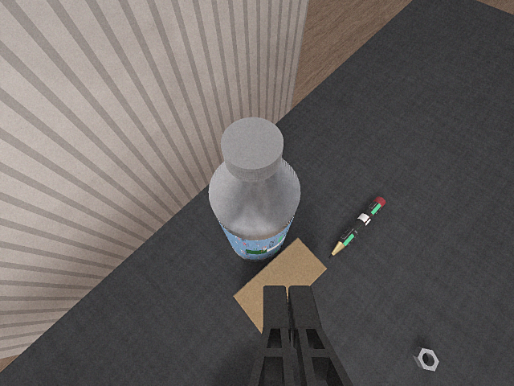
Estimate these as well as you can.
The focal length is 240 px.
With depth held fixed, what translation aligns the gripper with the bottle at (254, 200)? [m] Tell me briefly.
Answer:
Just 0.016m left and 0.028m up.
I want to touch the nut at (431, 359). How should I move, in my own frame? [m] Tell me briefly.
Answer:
Should be 0.146m right, 0.142m down and 0.074m forward.
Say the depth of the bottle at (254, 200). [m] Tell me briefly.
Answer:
Somewhere near 0.132m.
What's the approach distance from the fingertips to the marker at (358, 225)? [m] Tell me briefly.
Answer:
About 0.156m along the axis.
